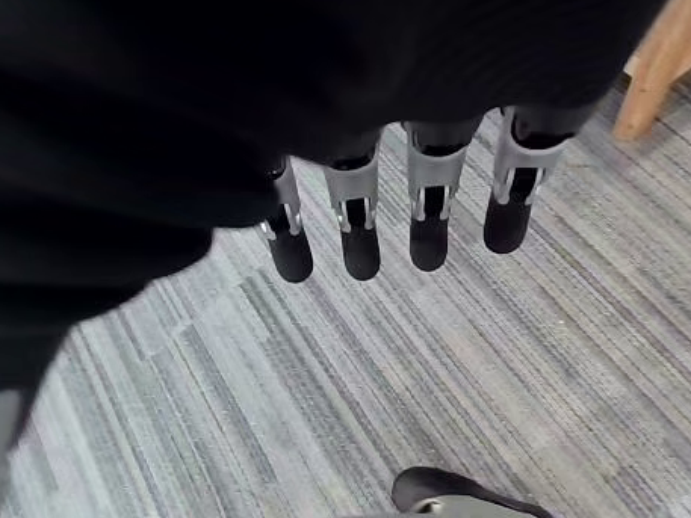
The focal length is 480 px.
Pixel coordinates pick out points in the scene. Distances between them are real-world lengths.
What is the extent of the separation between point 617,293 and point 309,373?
365 millimetres

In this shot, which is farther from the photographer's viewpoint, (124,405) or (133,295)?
(124,405)

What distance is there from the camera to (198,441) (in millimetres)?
612

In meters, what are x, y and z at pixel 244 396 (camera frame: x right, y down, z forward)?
(-0.134, 0.182, 0.612)

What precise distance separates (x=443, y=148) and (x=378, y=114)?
0.227 ft

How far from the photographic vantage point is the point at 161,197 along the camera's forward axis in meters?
0.063

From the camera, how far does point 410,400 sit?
1.788 feet

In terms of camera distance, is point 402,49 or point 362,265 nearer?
point 402,49

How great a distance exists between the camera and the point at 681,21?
44.8 cm

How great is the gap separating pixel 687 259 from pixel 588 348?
0.138m

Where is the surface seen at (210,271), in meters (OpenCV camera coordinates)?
(-0.198, 0.019, 0.702)

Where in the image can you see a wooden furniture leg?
(644, 94)

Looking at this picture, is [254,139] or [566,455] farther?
[566,455]

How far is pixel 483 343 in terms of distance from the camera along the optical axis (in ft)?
1.786

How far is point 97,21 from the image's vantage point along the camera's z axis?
0.154 ft

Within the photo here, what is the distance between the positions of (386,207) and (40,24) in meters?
0.608

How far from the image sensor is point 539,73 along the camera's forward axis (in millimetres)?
70

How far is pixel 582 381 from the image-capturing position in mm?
502
